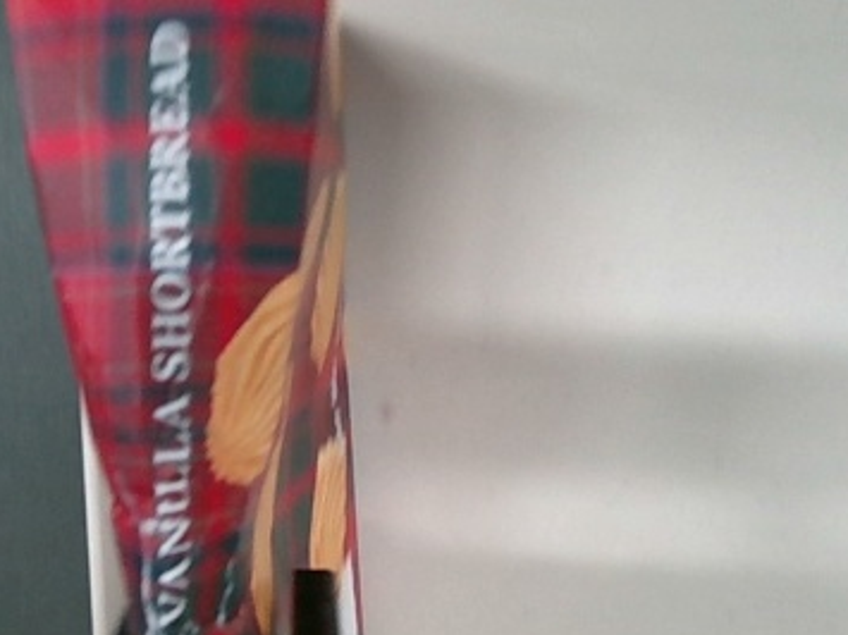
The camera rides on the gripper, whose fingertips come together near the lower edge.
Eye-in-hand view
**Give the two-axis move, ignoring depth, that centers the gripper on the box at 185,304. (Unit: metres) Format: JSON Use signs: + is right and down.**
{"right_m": 0.000, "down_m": -0.063}

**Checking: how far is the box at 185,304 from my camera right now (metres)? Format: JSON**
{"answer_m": 0.101}

